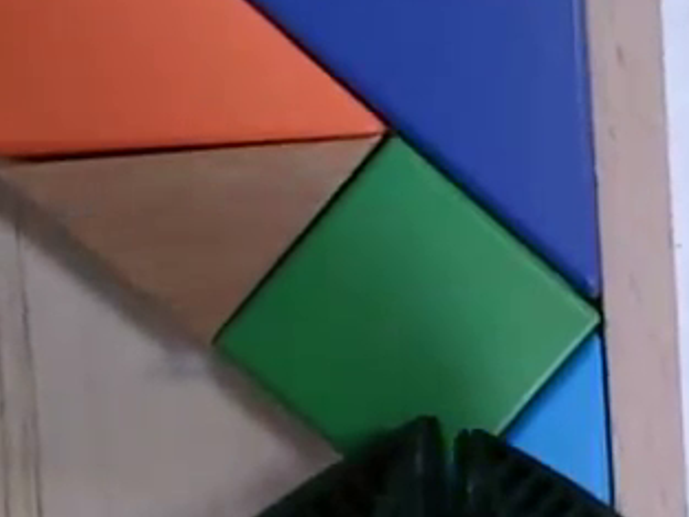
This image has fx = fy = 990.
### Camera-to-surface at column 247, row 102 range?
13.3 cm.

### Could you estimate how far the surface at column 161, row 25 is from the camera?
13.3 cm.

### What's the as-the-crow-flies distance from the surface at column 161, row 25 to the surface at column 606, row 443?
8.0 cm.

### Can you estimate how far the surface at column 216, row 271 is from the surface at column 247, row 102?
2.2 cm.

